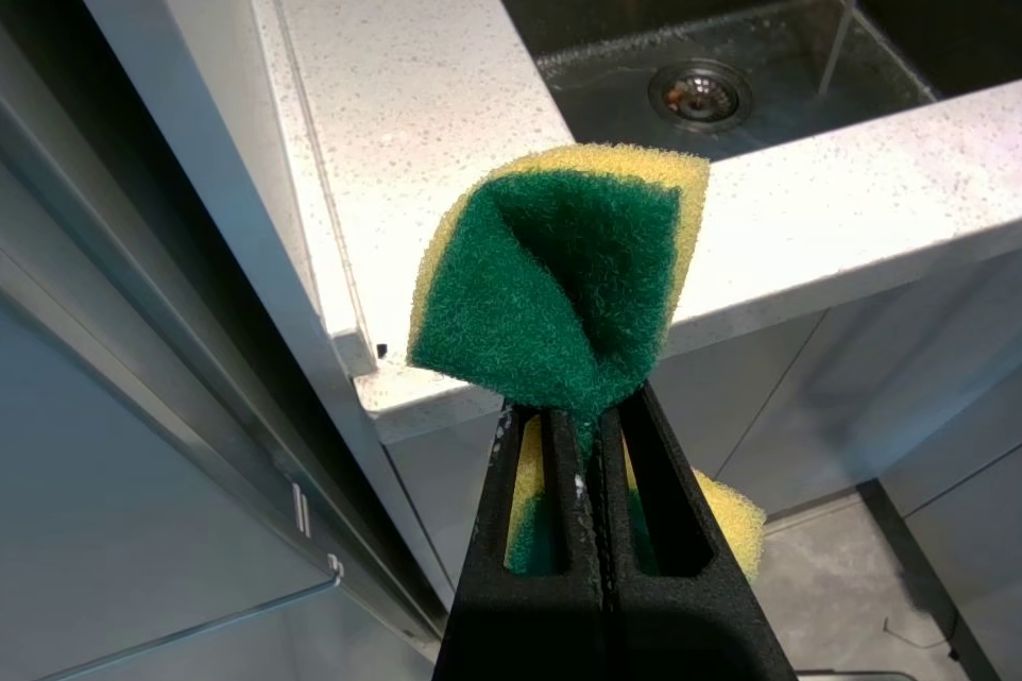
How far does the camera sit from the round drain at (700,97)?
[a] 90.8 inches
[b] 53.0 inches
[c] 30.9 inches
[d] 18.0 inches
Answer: c
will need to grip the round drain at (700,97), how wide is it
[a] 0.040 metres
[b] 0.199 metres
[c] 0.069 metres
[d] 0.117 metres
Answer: d
